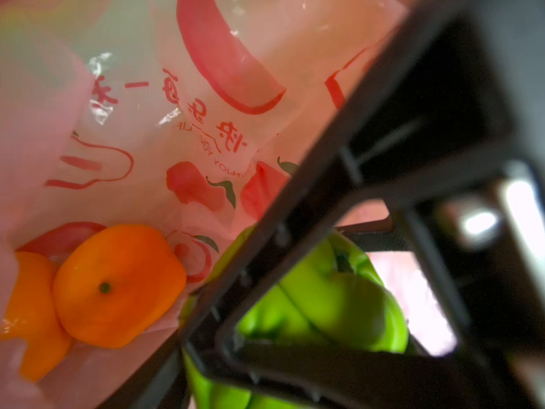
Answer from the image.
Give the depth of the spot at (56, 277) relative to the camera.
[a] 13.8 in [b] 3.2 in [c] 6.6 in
c
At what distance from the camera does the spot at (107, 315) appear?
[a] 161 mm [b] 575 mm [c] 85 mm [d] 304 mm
a
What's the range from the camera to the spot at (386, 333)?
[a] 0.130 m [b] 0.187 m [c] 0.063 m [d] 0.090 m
c
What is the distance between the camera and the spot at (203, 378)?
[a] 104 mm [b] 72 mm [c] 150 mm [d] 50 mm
b
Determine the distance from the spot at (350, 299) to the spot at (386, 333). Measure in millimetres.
13 mm
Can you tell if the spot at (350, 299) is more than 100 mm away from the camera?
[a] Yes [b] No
b
